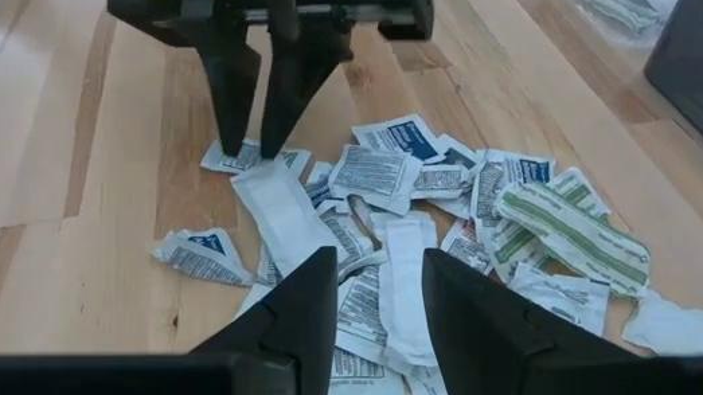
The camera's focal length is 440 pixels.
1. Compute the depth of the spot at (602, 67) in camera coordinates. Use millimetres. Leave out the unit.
336
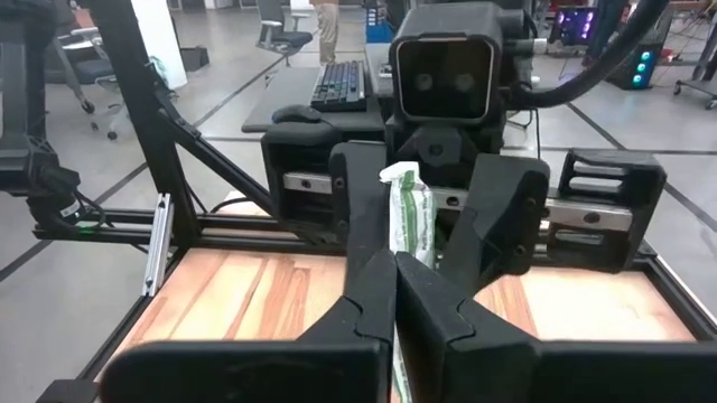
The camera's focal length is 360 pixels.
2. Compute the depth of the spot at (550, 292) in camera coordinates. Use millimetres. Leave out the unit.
521
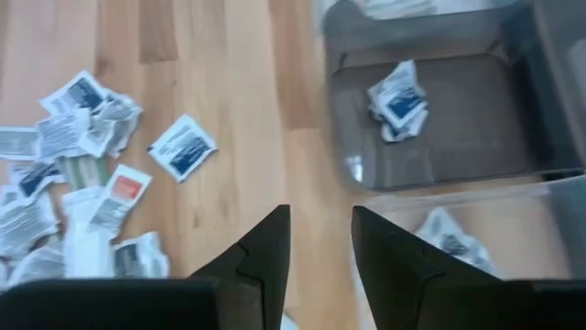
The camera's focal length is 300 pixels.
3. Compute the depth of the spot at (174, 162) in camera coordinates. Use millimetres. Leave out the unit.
262
